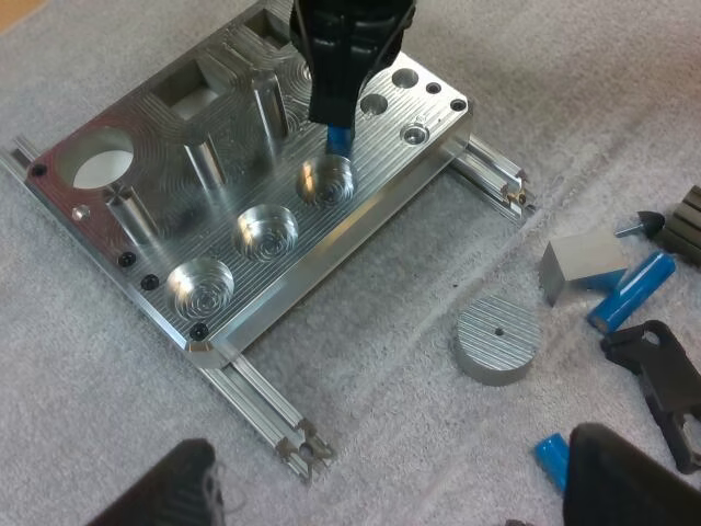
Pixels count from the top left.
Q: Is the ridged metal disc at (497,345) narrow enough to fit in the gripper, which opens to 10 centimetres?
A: yes
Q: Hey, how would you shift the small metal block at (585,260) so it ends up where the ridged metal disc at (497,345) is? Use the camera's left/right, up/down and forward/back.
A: left 5.5 centimetres, down 5.1 centimetres, back 1.2 centimetres
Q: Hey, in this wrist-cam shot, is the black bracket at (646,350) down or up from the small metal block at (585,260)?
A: down
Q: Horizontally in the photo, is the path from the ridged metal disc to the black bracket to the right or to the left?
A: right
